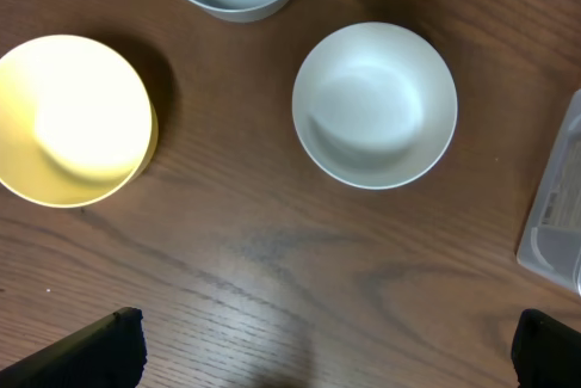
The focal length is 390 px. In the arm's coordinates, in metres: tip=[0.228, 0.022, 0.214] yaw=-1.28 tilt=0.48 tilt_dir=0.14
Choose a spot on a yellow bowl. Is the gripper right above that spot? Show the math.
Yellow bowl: at (65, 119)
Where the gripper would land: (301, 239)
Offset right in the picture ≈ -0.189 m
Offset up in the picture ≈ 0.095 m
Picture right, in the arm's axes = (cos(yaw), sin(yaw)) = (cos(-1.28), sin(-1.28)) = (0.287, -0.958)
Picture up, in the arm's axes = (-sin(yaw), cos(yaw)) = (0.958, 0.287)
Move = offset right × picture right + offset up × picture up = -0.189 × (0.287, -0.958) + 0.095 × (0.958, 0.287) = (0.037, 0.208) m
Goal = tip + move = (0.228, 0.022) + (0.037, 0.208) = (0.265, 0.230) m
Length of the move = √(0.037² + 0.208²) = 0.211 m
Lined up (within 0.02 m)? 0.211 ≥ 0.02, so no
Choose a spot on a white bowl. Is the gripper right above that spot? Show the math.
White bowl: at (375, 108)
Where the gripper would land: (301, 239)
Offset right in the picture ≈ 0.060 m
Offset up in the picture ≈ 0.109 m
Picture right, in the arm's axes = (cos(yaw), sin(yaw)) = (cos(-1.28), sin(-1.28)) = (0.287, -0.958)
Picture up, in the arm's axes = (-sin(yaw), cos(yaw)) = (0.958, 0.287)
Move = offset right × picture right + offset up × picture up = 0.060 × (0.287, -0.958) + 0.109 × (0.958, 0.287) = (0.122, -0.026) m
Goal = tip + move = (0.228, 0.022) + (0.122, -0.026) = (0.350, -0.004) m
Length of the move = √(0.122² + (-0.026)²) = 0.125 m
Lined up (within 0.02 m)? 0.125 ≥ 0.02, so no
